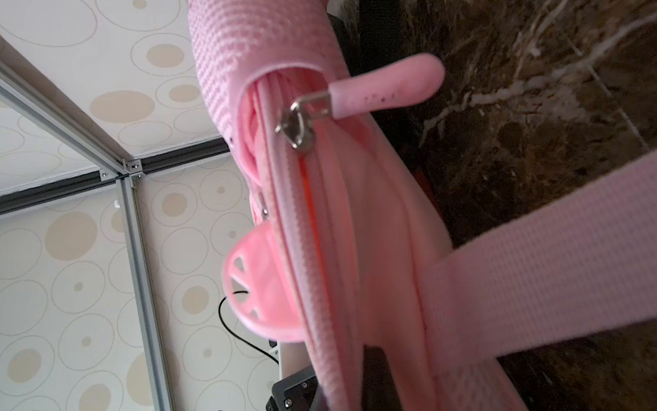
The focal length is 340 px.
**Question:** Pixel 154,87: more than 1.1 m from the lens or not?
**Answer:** No.

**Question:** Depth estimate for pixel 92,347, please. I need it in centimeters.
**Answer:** 81.2 cm.

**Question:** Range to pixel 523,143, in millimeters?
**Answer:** 147 mm.

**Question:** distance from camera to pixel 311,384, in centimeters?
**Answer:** 35.2 cm.

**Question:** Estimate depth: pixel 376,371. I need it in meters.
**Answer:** 0.084 m.

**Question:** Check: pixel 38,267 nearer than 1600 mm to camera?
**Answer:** Yes.

